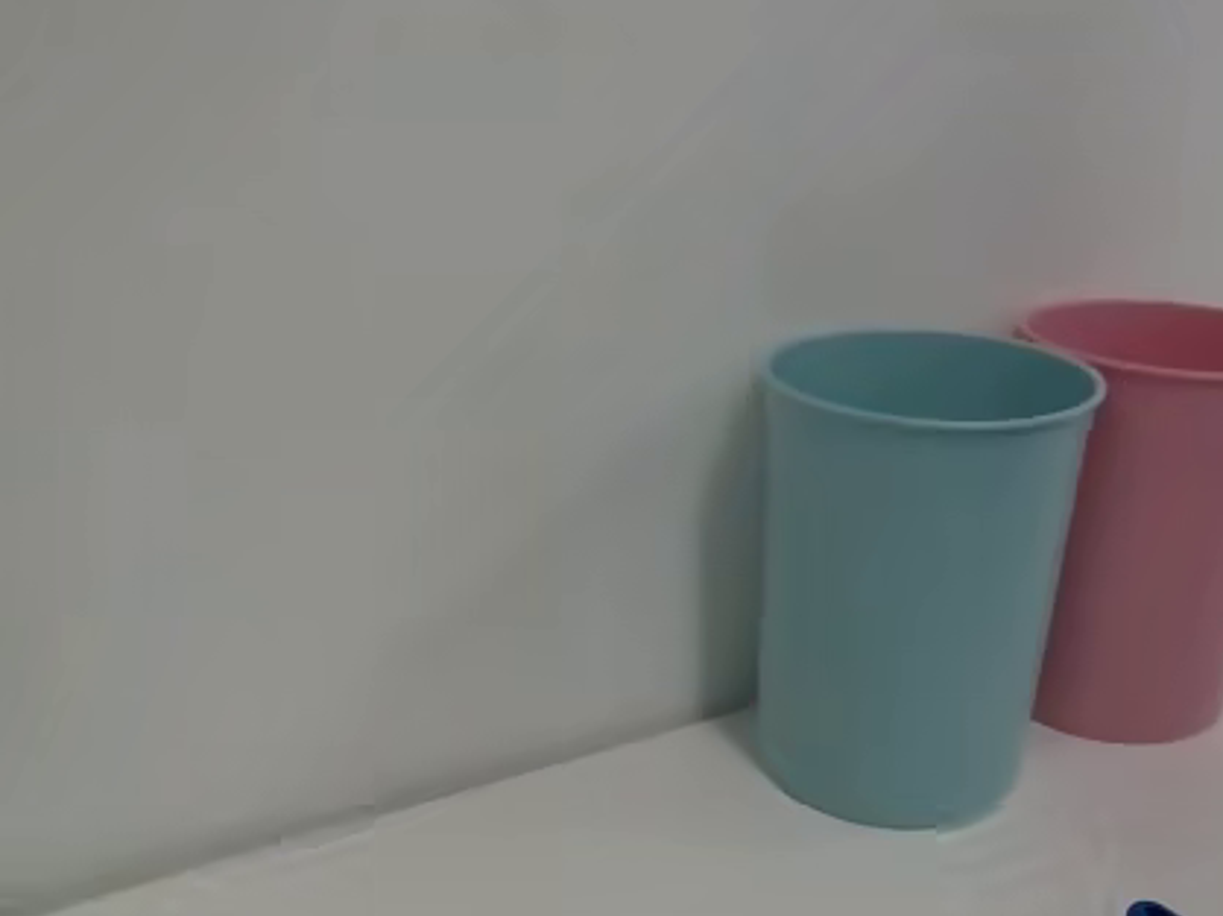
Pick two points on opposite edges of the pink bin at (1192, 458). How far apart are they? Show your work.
True size ≈ 26.3 cm
Edge pixels: (1176, 305), (1176, 738)
Size in pixels = 738 - 305 = 433 px
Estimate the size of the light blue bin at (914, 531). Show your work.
True size ≈ 26.5 cm
Edge pixels: (924, 827), (934, 335)
Size in pixels = √((934 - 924)² + (827 - 335)²) = 492 px
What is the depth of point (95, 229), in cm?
44.6
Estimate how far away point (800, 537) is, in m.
0.552
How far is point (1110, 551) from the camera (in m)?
0.621
